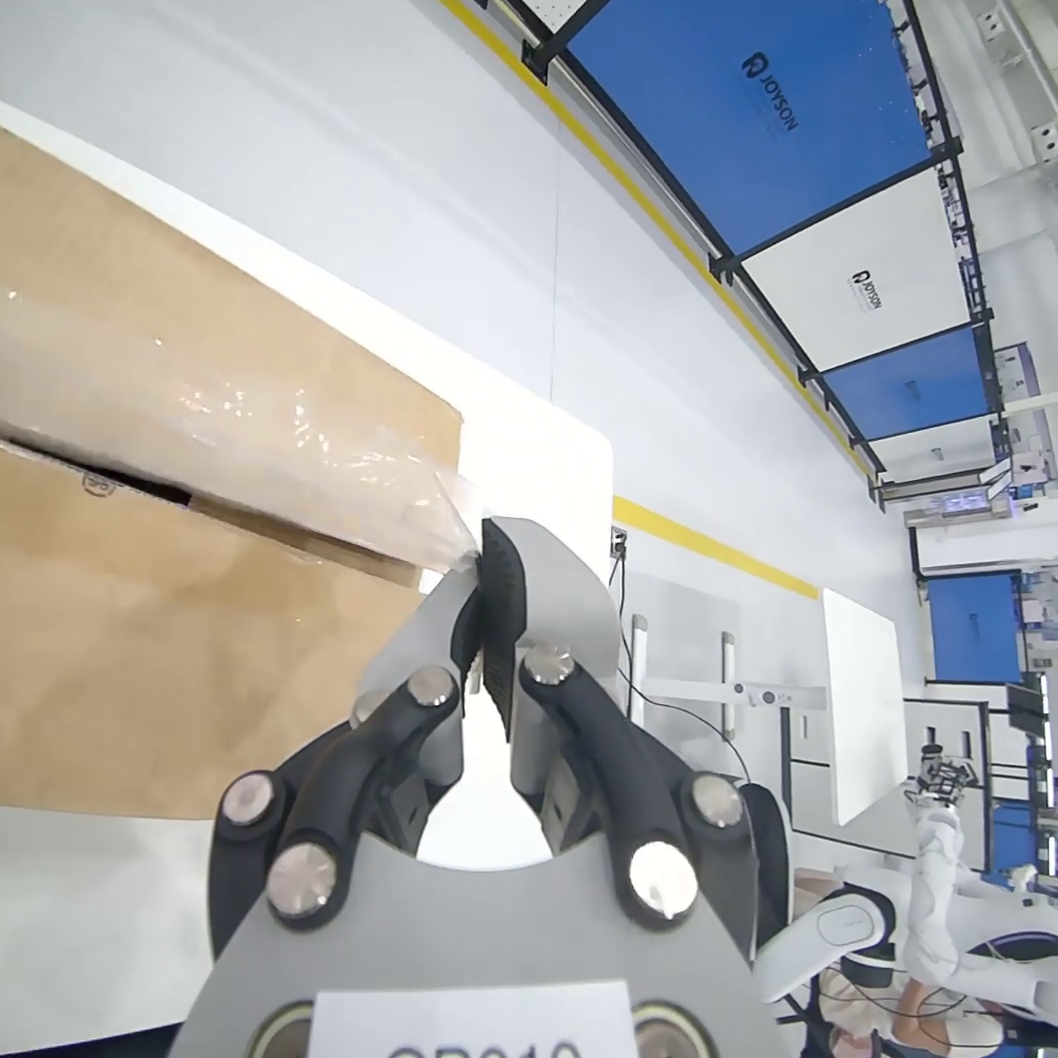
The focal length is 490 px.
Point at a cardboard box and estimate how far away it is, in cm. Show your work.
Position in the image: (85, 644)
Edge pixels: (35, 807), (149, 496)
Span in pixels = √((149 − 35)² + (807 − 496)²) = 331 px
Physical span ≈ 11.0 cm
Distance = focal length × physical span / span in pixels = 490 × 11.0 / 331 = 16.3 cm
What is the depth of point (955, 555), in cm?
474.8
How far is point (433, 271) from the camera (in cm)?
129.6
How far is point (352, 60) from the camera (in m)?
1.19
